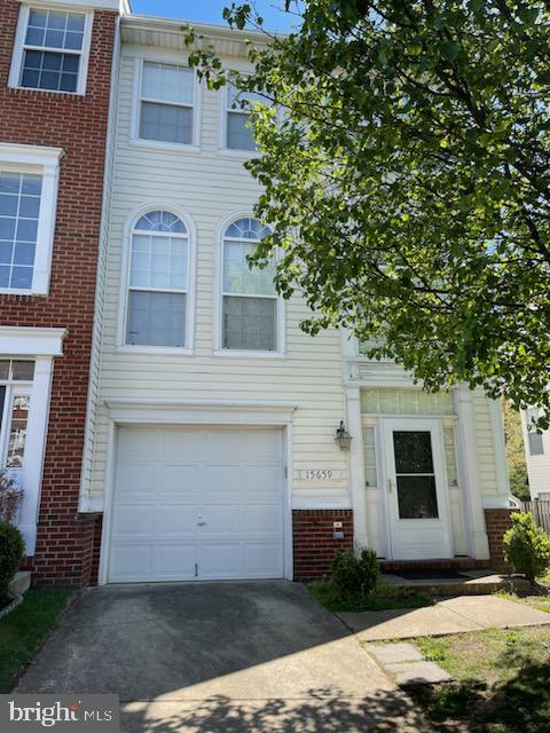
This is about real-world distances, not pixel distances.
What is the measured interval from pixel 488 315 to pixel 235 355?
505 centimetres

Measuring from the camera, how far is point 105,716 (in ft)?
12.4

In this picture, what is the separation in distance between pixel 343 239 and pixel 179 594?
4863 mm

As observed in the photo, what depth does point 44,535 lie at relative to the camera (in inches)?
265

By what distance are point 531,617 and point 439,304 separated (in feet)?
12.5

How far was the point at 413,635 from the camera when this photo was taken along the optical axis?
18.2 ft

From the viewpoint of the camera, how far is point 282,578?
8031 mm

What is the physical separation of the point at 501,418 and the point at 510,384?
437cm

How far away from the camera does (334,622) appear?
5988mm

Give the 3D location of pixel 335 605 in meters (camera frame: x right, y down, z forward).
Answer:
(0.74, 2.96, 6.61)

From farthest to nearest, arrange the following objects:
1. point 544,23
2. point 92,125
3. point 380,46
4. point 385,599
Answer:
point 92,125, point 385,599, point 544,23, point 380,46

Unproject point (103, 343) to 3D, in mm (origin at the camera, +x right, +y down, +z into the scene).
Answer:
(-2616, -359, 8156)

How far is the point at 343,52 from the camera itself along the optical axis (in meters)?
4.16

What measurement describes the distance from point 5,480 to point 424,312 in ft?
17.6

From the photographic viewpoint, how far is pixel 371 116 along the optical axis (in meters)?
4.23

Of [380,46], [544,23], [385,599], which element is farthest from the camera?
[385,599]

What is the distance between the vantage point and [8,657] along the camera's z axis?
4.48m

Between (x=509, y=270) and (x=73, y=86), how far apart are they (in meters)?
7.37

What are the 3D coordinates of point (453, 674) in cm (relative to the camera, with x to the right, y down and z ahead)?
(154, 266, 462)

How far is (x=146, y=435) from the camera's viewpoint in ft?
26.8

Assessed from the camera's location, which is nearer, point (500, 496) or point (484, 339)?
point (484, 339)

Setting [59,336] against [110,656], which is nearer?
[110,656]
